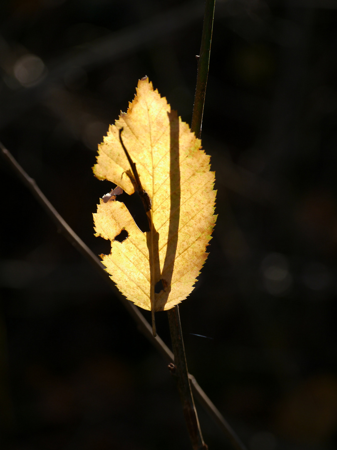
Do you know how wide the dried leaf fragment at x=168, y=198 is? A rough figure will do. 34 mm.
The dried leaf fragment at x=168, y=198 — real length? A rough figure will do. 68 mm.
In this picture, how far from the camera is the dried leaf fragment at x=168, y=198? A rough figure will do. 136 mm.
